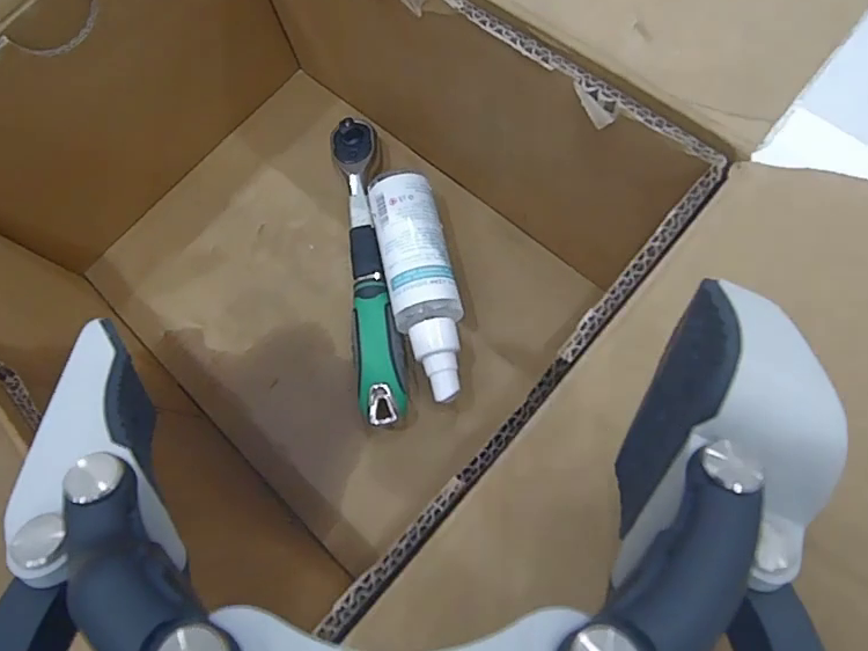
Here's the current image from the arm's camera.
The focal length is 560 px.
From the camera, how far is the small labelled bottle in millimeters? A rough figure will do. 318 mm
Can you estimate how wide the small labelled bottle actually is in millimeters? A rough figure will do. 35 mm
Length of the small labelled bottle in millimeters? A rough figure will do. 131 mm
